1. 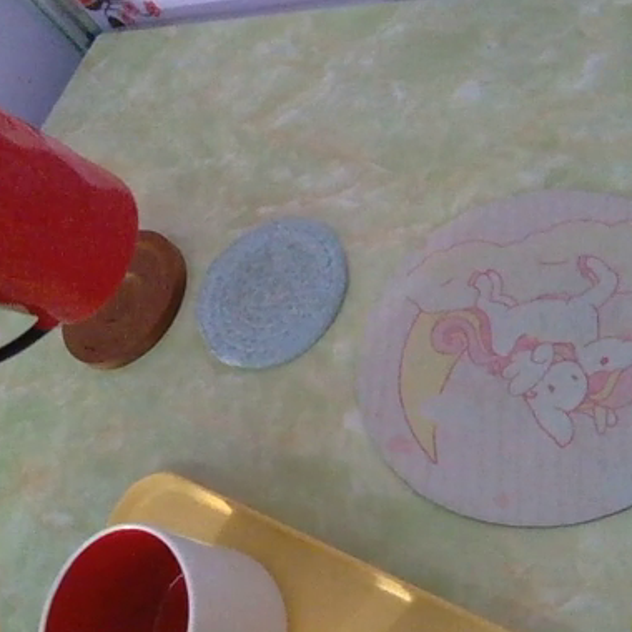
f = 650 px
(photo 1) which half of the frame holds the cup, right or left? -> left
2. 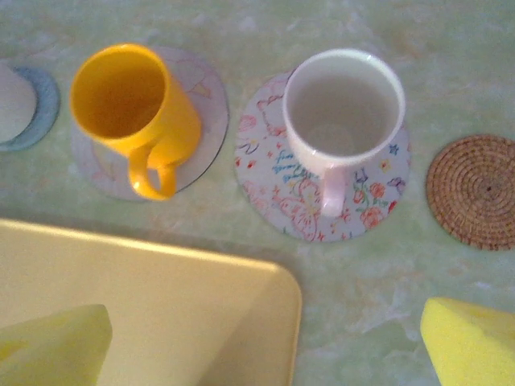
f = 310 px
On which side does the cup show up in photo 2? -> right
